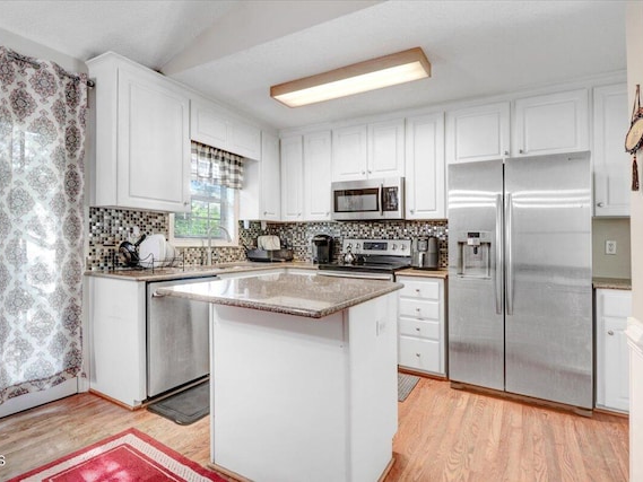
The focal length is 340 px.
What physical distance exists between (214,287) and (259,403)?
567mm

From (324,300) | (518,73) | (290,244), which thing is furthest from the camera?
(290,244)

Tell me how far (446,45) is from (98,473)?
308 cm

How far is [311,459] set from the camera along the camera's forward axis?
141 centimetres

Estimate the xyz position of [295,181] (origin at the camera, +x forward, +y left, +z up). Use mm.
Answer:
(3951, 296, 688)

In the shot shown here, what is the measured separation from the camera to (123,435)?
203 cm

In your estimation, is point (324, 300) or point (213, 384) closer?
point (324, 300)

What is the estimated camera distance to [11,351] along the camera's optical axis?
217 centimetres

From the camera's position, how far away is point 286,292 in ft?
4.83

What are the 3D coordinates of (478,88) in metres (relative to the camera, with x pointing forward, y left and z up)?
(2.78, -1.29, 1.25)

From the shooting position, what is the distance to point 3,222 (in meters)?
2.12

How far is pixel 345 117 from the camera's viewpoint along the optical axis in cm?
357

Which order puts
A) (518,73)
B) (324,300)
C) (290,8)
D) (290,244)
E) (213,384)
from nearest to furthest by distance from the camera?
(324,300), (213,384), (290,8), (518,73), (290,244)

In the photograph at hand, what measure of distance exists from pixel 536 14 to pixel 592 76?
3.52ft

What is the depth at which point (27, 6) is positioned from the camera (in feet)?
6.88

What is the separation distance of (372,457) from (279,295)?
0.84m

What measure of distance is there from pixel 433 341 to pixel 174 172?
256 centimetres

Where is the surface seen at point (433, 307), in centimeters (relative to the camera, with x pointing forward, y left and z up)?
(285, -94, -56)

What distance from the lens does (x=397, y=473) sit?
1680 mm

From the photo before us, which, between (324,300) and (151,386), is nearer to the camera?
(324,300)

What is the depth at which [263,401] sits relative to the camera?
4.99ft

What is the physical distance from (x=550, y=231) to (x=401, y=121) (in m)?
1.68

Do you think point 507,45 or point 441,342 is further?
point 441,342
